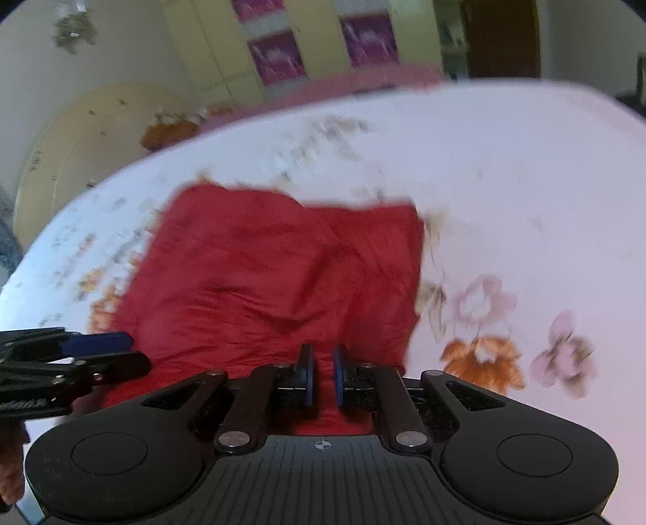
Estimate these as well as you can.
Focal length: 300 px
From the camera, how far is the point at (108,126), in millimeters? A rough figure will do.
1324
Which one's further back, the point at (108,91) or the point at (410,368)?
point at (108,91)
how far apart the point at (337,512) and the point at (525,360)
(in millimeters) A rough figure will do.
184
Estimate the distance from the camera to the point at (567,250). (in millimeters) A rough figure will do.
205
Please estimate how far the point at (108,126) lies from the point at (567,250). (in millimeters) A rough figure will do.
2121
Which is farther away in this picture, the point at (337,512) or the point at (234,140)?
point at (234,140)
